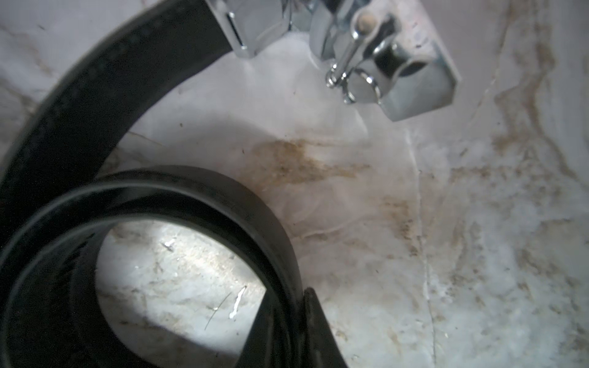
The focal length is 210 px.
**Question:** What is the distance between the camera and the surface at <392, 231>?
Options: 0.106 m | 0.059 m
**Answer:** 0.106 m

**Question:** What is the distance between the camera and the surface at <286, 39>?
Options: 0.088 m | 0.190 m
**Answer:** 0.088 m

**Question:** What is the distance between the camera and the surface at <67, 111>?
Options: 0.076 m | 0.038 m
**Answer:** 0.076 m

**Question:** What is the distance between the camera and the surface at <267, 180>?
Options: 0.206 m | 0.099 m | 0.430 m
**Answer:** 0.099 m

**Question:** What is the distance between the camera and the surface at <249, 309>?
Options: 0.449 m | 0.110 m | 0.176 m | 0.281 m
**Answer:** 0.110 m

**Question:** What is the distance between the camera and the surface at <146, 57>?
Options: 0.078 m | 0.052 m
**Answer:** 0.078 m

